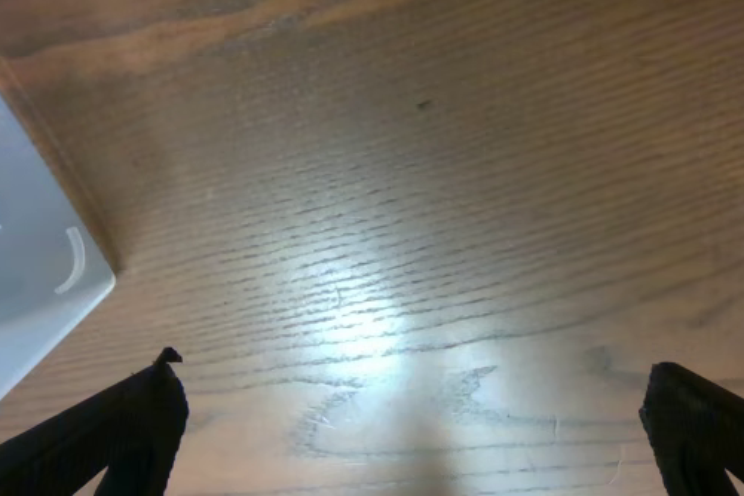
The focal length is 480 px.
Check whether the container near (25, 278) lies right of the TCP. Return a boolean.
false
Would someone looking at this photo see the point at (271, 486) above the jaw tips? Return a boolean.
false
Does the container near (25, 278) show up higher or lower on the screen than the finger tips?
higher
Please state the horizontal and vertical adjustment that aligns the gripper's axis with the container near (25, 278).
19.7 cm left; 5.4 cm down
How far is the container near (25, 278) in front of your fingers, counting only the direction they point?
13.8 cm
